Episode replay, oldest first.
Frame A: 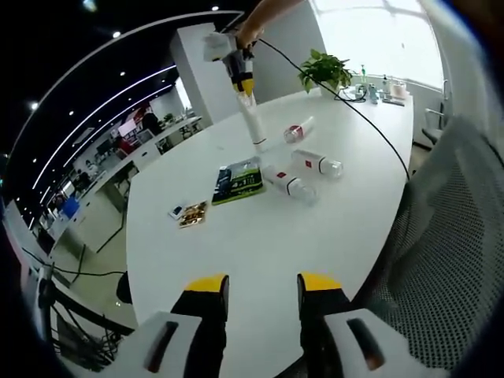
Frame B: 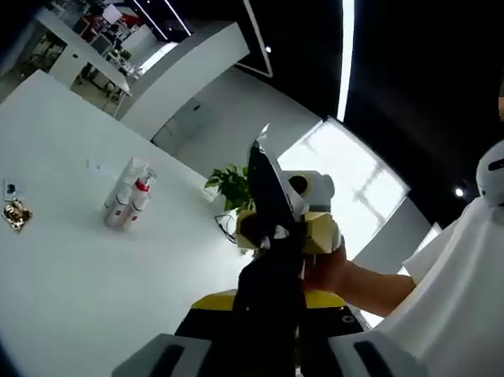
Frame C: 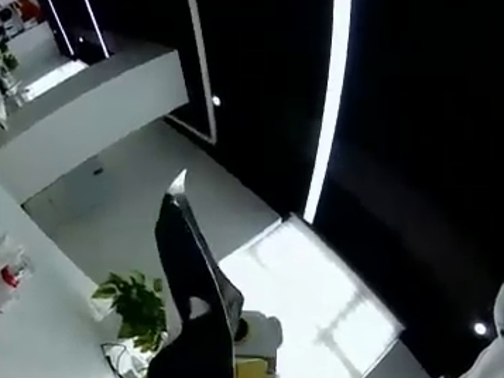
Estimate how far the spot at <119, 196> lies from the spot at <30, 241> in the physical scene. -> approximately 241.9 centimeters
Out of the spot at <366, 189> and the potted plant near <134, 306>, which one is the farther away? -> the spot at <366, 189>
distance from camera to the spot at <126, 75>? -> approximately 256.8 centimeters
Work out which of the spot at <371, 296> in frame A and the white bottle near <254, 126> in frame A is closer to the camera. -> the spot at <371, 296> in frame A
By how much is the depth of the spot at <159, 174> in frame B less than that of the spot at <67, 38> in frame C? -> 376.9 centimeters
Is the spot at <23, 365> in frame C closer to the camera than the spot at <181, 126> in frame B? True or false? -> true
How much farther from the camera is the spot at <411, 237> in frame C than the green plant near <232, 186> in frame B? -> 107.2 centimeters
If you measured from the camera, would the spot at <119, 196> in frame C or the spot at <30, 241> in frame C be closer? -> the spot at <30, 241> in frame C
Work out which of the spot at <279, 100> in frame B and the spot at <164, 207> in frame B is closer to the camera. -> the spot at <164, 207> in frame B
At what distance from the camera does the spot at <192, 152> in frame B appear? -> approximately 314.6 centimeters
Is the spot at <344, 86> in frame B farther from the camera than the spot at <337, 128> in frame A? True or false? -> true
